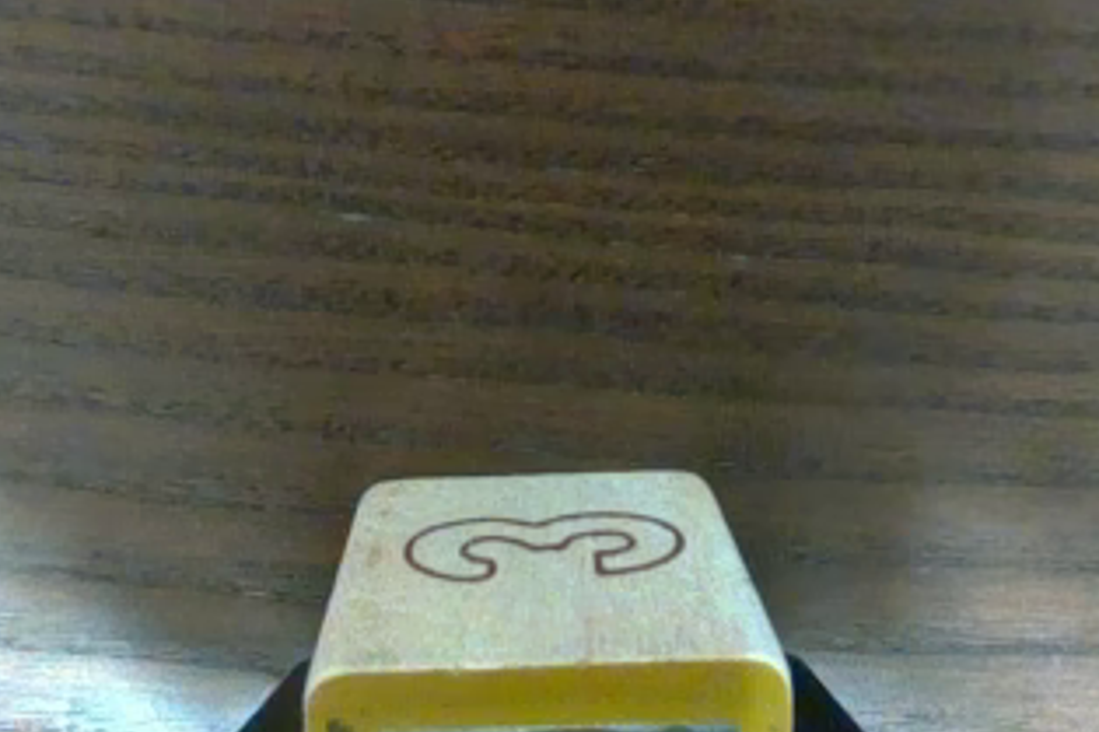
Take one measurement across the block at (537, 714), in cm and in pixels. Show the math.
Real span ≈ 3.0 cm
Edge pixels: (306, 714), (789, 714)
Span in pixels = 789 - 306 = 483 px
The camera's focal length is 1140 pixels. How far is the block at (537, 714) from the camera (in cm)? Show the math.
Depth = focal length × real span / span in pixels = 1140 × 3.0 / 483 = 7.1 cm
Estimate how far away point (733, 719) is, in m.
0.070
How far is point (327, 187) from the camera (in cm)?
9.1
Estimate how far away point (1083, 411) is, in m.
0.097
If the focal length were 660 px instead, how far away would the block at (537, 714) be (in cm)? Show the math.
Depth = focal length × real span / span in pixels = 660 × 3.0 / 483 = 4.1 cm
